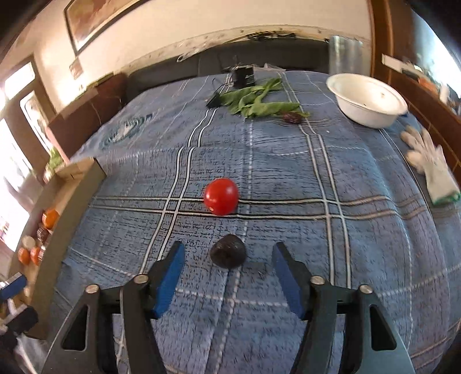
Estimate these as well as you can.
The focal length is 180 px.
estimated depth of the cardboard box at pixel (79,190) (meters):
0.19
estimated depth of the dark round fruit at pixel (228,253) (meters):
0.11
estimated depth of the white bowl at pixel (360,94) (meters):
0.22
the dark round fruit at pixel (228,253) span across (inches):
1
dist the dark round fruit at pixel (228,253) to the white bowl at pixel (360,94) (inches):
14
